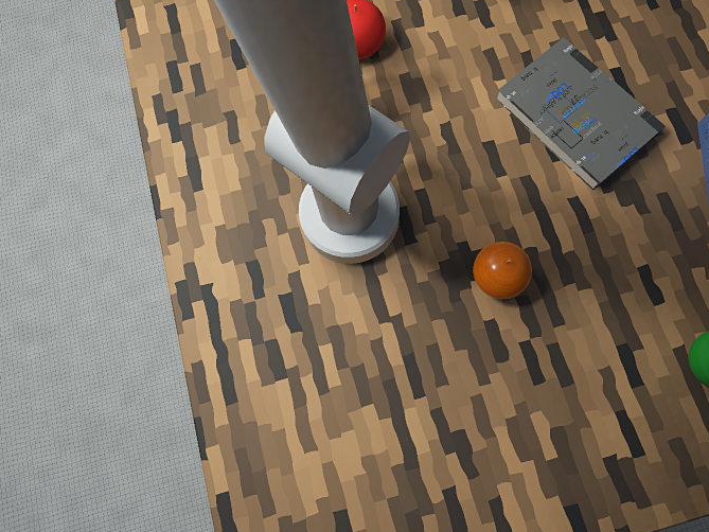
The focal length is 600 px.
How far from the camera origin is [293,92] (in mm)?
371

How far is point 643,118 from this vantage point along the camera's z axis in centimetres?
71.7

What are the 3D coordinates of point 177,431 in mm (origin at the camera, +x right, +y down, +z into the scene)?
(-402, 376, 1368)

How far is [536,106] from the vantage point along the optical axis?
730 mm

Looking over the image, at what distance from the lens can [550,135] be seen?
71.8 cm

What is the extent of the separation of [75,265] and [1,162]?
1.223ft

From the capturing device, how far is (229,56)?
797mm

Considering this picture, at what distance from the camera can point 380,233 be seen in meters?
0.68

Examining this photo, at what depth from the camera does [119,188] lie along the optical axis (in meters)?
1.54

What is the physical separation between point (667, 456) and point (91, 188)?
1421 millimetres

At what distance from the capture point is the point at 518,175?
28.66 inches

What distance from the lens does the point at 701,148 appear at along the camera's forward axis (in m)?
0.72

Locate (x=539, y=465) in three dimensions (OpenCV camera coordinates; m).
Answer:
(0.198, 0.213, 0.638)

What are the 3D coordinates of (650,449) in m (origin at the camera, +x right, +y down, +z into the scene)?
(0.316, 0.196, 0.635)
